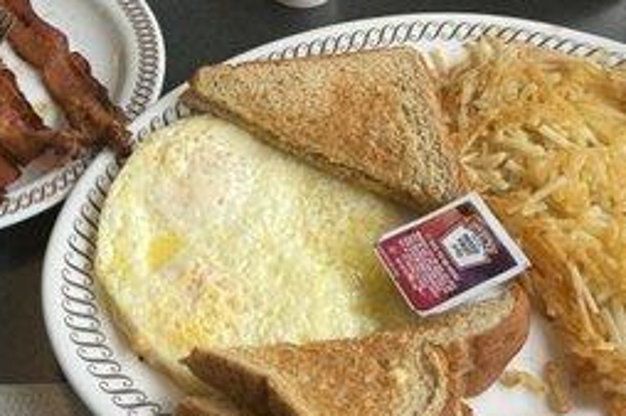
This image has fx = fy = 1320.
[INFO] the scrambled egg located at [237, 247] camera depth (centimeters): 53.9
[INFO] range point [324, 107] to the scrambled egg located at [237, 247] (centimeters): 8.4
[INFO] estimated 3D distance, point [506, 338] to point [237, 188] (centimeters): 13.0
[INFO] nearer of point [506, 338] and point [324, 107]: point [506, 338]
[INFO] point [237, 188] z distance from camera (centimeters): 56.4
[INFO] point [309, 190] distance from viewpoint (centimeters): 57.0
